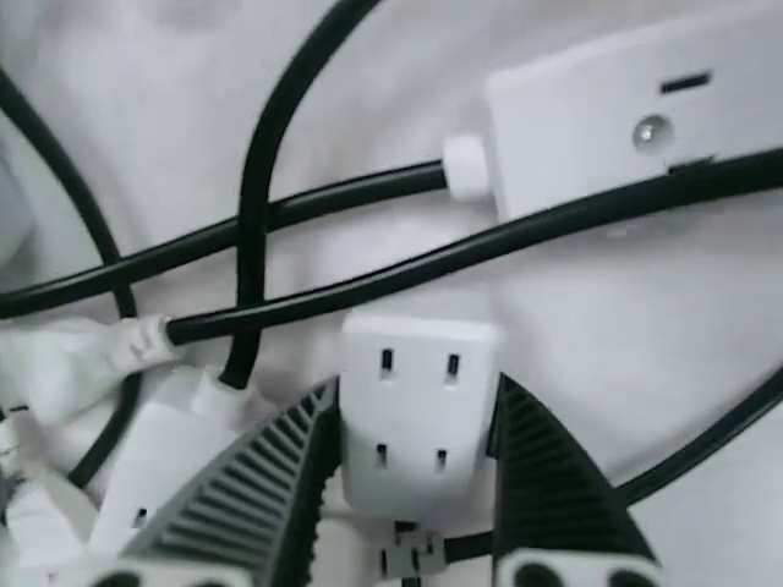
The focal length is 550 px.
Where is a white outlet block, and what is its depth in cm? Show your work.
Position in the image: (416, 422)
Edge pixels: (342, 414), (490, 421)
Span in the image = √((490 - 342)² + (421 - 414)²) = 148 px
True span ≈ 2.8 cm
Depth = focal length · true span / span in the image = 550 · 2.8 / 148 = 10.4 cm
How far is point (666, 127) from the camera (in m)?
0.085
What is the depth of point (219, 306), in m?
0.123
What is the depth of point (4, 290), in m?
0.123
